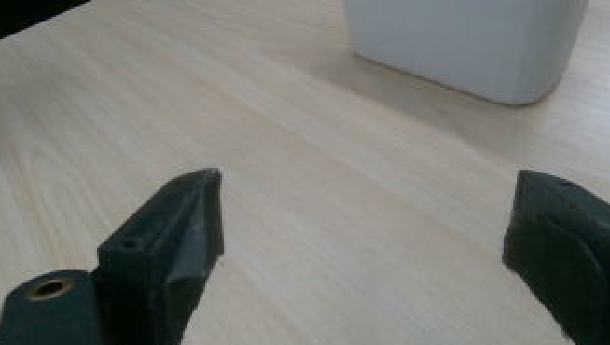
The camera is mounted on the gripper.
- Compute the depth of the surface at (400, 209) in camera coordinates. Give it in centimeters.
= 20
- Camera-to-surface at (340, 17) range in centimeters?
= 35
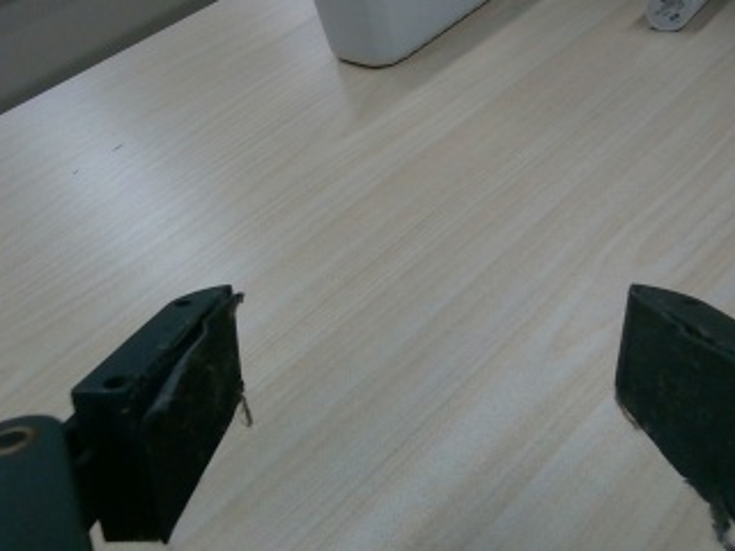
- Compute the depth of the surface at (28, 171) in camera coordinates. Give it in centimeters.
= 37
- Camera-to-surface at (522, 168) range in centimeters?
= 23
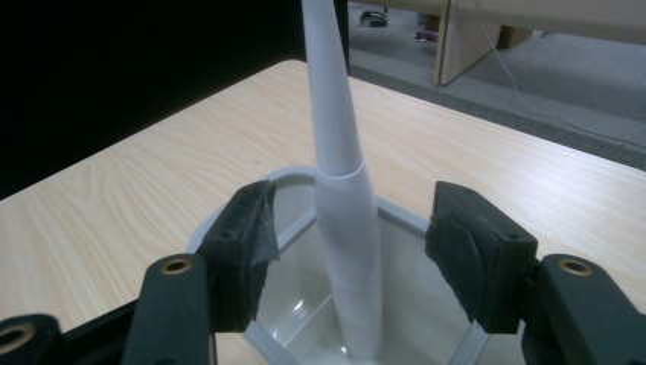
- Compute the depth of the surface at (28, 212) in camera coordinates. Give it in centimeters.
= 35
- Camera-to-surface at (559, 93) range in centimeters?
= 171
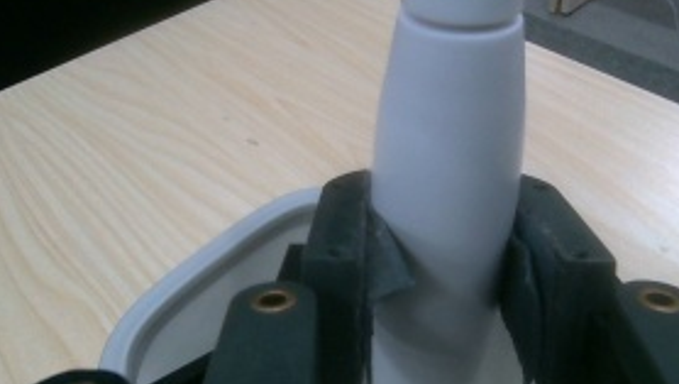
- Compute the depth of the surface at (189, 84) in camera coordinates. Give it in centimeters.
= 39
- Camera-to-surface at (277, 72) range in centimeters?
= 39
